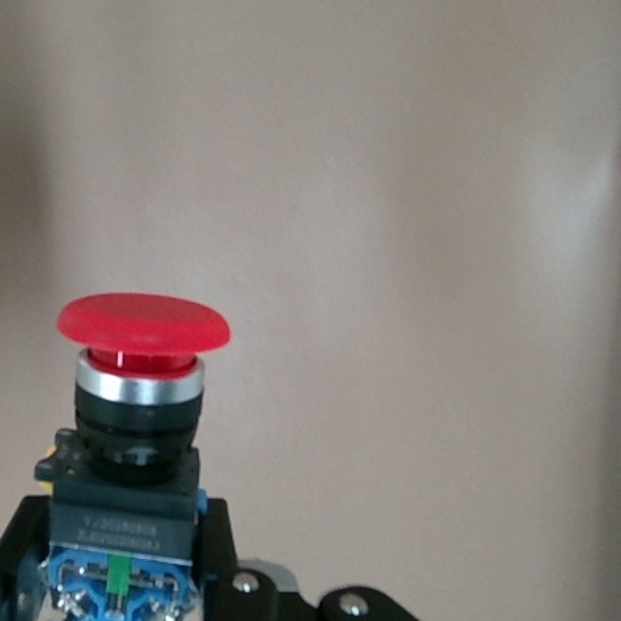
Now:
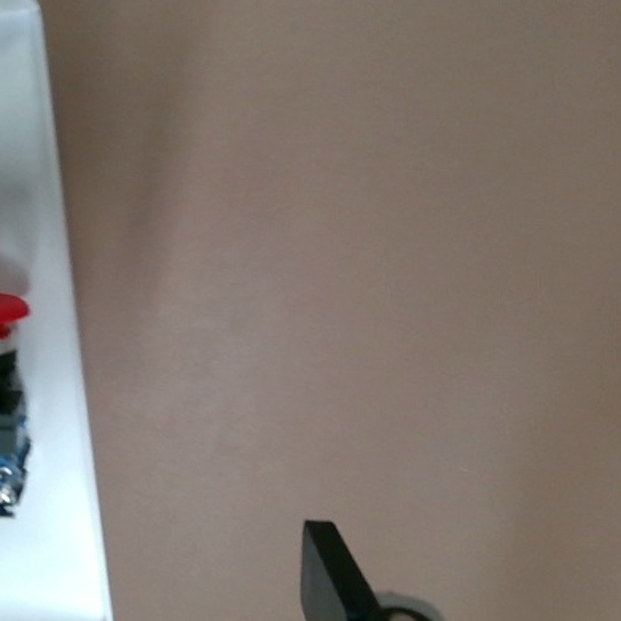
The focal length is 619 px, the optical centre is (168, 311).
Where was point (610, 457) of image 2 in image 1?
[467, 116]
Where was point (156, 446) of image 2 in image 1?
[39, 213]
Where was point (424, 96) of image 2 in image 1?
out of view
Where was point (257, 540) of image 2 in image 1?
[160, 279]
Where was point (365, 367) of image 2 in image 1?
[210, 86]
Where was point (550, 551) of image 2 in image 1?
[437, 221]
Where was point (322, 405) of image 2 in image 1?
[181, 133]
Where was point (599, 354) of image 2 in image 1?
[428, 17]
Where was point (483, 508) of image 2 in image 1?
[362, 195]
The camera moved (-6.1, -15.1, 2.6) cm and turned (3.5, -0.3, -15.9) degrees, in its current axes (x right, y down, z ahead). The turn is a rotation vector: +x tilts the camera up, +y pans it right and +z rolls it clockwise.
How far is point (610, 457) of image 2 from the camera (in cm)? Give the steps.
Match in image 1: (467, 116)
Lens distortion: too large to triangulate
Estimated depth ≈ 42.5 cm
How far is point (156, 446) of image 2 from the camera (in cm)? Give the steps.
Match in image 1: (39, 213)
Lens distortion: small
Corrected for the turn = (39, 213) rotated by (-3.5, 0.3, 15.9) degrees = (70, 220)
Disparity in y = 220 − 446 = -226 px
Pixels from centre = 220 − 311 = -91 px
Depth = (focal length × move down − pixels from centre × move ahead) ÷ disparity = (619 × (-15.1) − (-91) × 2.6) ÷ (-226) = (-9346.9 − (-236.6)) ÷ (-226) = -9110.3 ÷ (-226) = 40.3 cm
